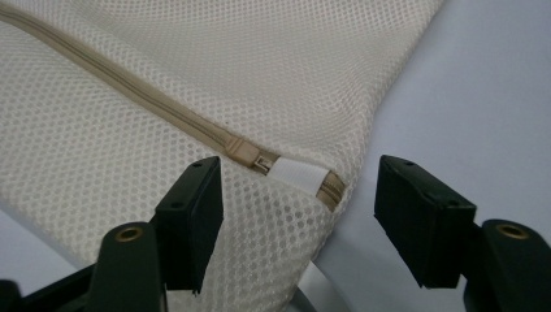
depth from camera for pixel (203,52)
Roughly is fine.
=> 20 centimeters.
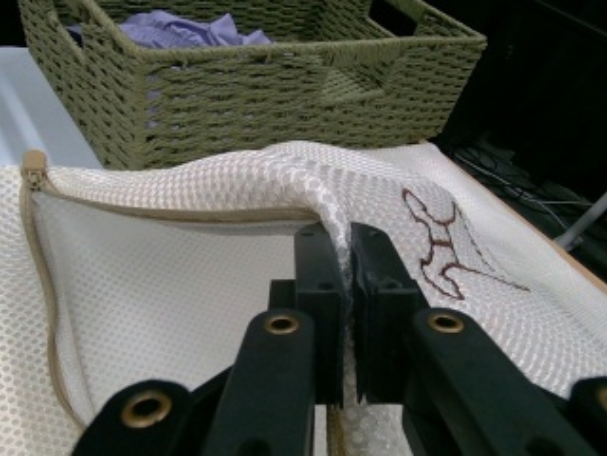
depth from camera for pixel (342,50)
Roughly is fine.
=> 32 centimeters.
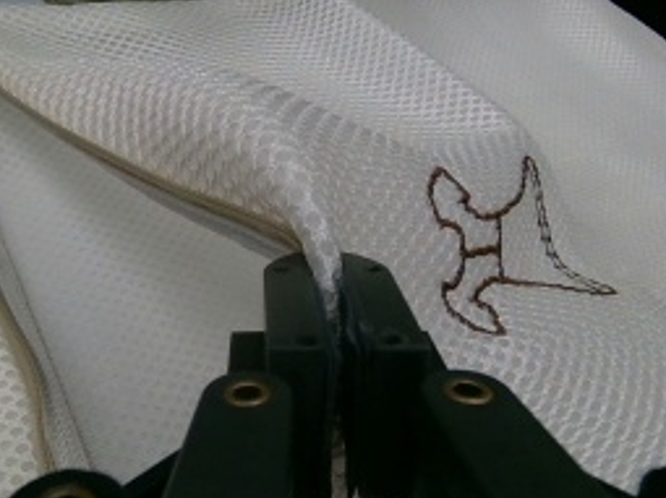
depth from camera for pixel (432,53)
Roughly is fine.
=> 31 centimeters.
